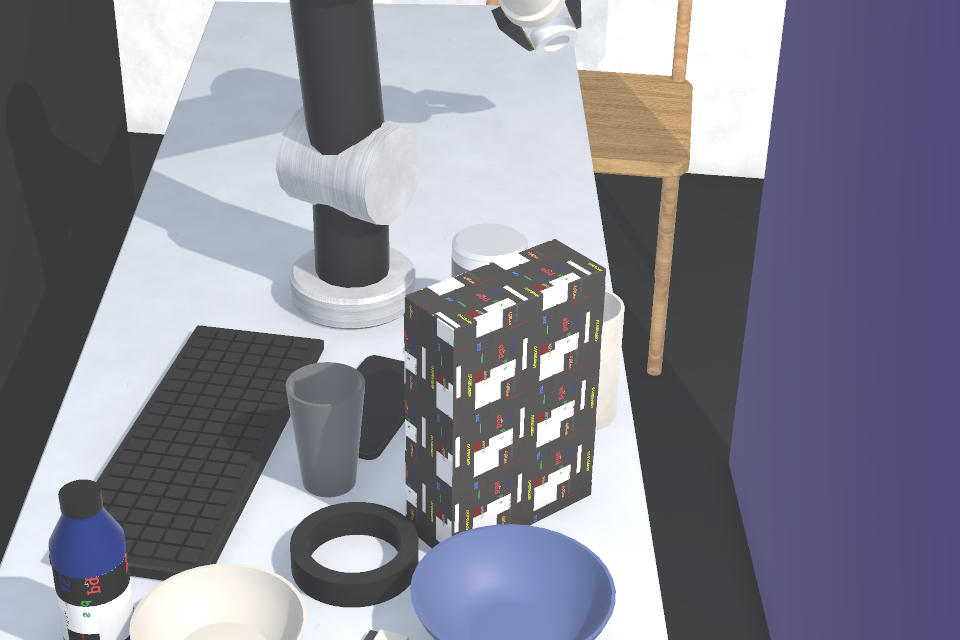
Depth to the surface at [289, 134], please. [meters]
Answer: 1.54 meters.
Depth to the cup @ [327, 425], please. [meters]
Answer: 1.31 meters.
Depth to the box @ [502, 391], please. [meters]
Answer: 1.23 meters.
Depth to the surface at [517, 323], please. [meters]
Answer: 1.21 meters.
